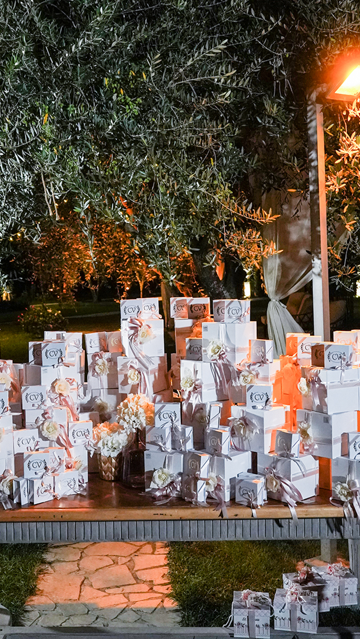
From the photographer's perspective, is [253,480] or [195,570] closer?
[253,480]

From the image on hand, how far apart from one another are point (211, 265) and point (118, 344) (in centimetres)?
145

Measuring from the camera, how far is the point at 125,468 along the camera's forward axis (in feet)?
12.4

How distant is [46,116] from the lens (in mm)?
3351

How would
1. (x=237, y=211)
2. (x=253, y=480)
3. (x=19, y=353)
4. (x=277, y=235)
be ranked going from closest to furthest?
(x=253, y=480) → (x=237, y=211) → (x=277, y=235) → (x=19, y=353)

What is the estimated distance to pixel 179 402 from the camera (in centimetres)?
389

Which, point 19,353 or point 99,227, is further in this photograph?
point 19,353

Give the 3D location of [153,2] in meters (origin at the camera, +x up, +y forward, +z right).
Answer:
(1.96, 3.84, -0.16)

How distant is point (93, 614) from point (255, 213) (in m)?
2.98

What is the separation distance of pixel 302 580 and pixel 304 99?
308 centimetres

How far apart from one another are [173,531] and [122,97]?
2368mm

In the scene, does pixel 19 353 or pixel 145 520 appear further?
pixel 19 353

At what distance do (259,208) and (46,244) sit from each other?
222cm

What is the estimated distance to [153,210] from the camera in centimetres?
382

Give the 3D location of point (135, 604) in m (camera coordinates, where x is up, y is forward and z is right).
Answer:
(-2.03, 4.73, -0.32)

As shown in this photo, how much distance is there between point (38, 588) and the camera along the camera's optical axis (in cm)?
505

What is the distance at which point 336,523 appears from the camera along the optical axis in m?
3.40

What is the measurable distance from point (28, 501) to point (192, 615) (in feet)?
5.46

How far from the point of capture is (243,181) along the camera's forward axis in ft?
16.3

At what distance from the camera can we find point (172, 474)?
3476 mm

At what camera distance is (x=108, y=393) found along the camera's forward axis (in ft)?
13.2

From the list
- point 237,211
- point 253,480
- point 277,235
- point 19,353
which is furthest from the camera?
point 19,353

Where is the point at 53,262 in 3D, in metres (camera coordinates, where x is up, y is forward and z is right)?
(0.57, 6.28, -1.25)
